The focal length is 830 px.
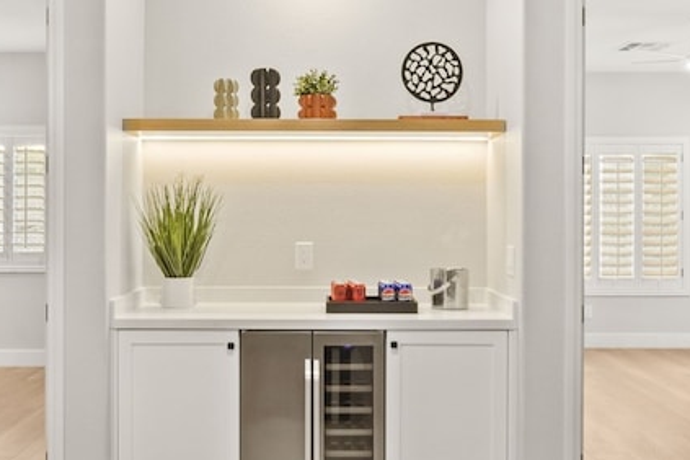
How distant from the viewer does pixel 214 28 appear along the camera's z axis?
4.03m

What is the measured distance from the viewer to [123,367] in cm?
336

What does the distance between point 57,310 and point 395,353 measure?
53.9 inches

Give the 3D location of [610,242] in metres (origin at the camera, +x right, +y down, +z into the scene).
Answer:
(2.67, 0.12, 8.48)

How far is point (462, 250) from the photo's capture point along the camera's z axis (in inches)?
160

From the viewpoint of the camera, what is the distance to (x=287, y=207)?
13.3ft

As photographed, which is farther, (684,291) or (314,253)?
(684,291)

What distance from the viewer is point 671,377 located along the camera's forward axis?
711cm

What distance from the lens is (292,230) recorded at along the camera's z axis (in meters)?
4.06

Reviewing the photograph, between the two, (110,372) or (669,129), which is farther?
(669,129)

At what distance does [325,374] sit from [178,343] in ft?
2.01

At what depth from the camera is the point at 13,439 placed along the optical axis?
4.94m

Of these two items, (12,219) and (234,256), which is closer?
(234,256)

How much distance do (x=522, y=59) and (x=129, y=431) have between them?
218 cm

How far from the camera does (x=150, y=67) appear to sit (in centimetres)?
402

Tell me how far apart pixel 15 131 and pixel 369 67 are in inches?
175

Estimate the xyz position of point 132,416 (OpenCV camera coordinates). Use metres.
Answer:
(-0.86, 0.75, 3.37)

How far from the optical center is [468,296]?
13.0ft

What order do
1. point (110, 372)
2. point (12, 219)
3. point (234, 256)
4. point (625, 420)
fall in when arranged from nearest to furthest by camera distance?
point (110, 372)
point (234, 256)
point (625, 420)
point (12, 219)

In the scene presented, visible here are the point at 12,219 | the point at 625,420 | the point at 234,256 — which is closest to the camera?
the point at 234,256

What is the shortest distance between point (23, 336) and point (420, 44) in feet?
16.2

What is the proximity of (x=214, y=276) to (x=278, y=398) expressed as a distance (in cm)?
85

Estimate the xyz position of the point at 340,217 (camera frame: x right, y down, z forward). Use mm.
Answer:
(-25, -60, 4060)
